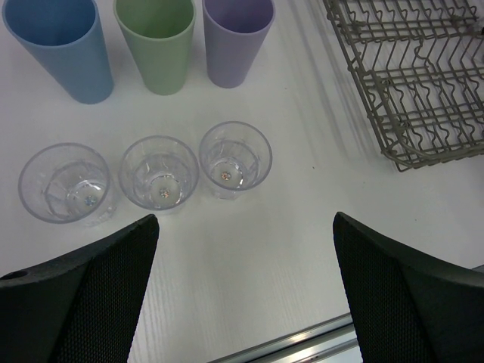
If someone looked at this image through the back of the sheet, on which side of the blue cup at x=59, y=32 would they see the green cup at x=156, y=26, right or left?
left
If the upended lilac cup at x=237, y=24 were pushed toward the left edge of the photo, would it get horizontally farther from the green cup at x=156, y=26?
no
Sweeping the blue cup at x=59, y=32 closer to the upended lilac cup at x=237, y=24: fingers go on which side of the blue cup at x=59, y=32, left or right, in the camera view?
left
